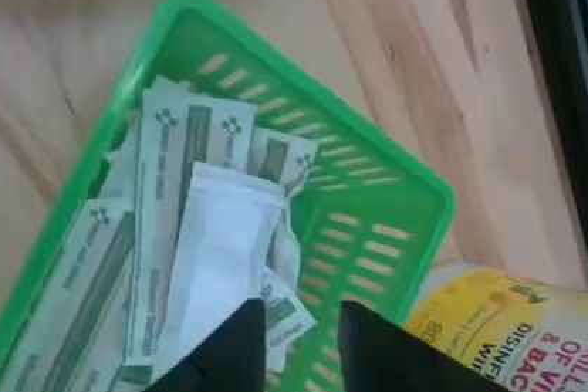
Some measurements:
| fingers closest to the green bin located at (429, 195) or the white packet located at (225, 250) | the white packet |
